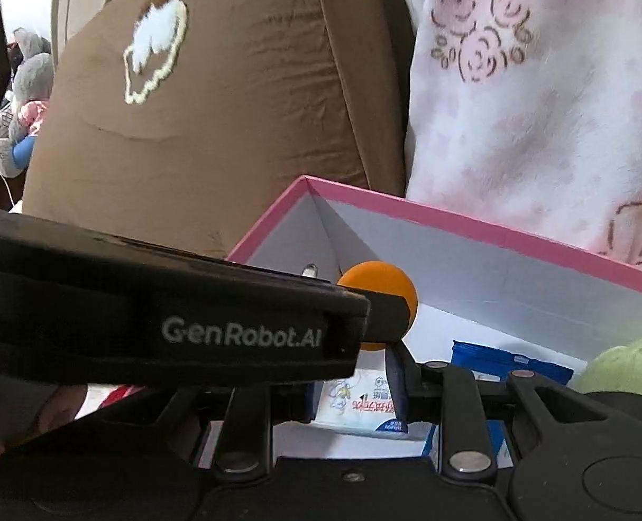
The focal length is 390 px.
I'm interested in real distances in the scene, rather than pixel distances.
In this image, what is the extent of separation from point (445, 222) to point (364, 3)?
0.164 metres

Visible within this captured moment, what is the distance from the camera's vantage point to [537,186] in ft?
0.635

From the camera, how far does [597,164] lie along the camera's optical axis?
160 mm

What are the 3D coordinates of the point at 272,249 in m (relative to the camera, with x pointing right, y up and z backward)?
(-0.031, 0.007, -0.247)

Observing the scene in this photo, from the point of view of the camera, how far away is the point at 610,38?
122 millimetres

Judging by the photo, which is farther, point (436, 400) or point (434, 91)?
point (434, 91)

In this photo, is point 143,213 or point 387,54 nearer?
point 387,54

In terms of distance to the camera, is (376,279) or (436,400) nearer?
(436,400)

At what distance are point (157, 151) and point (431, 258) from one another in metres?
0.256

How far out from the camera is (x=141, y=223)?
38.4 centimetres

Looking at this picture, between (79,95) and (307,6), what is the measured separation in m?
0.384

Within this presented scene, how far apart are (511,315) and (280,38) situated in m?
0.237

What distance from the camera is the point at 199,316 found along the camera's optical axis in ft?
0.182

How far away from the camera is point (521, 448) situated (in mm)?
69

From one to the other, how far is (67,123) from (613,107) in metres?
0.583

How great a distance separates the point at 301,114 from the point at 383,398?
193mm

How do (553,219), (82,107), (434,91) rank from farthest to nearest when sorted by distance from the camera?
(82,107) → (434,91) → (553,219)

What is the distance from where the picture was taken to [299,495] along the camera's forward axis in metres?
0.051

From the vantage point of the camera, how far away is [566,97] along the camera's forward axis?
0.155 metres

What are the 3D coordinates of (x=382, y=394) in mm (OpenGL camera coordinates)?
(37, -84, -233)

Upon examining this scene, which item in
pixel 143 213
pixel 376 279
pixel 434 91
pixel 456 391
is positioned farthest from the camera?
pixel 143 213

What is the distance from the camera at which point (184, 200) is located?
1.108ft

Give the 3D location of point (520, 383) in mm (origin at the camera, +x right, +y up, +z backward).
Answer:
(47, -29, -81)
